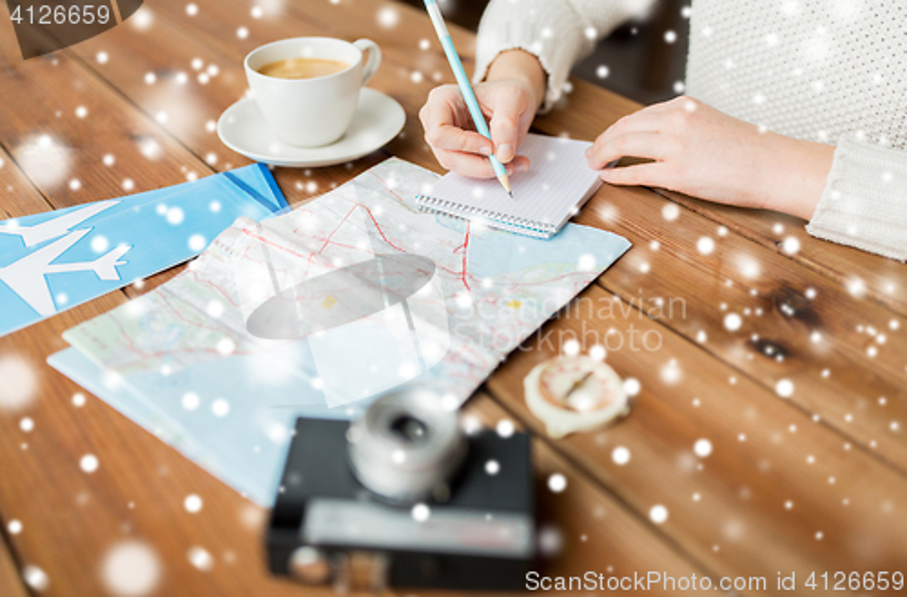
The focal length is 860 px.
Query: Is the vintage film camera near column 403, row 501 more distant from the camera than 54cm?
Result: nope
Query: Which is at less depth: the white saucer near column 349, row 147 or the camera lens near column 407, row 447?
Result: the camera lens
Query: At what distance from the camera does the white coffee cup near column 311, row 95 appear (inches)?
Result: about 25.8in
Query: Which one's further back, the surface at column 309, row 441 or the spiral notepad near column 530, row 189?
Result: the spiral notepad near column 530, row 189
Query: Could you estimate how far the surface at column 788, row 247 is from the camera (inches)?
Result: about 23.7in
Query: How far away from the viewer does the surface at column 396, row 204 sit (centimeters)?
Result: about 63.6cm
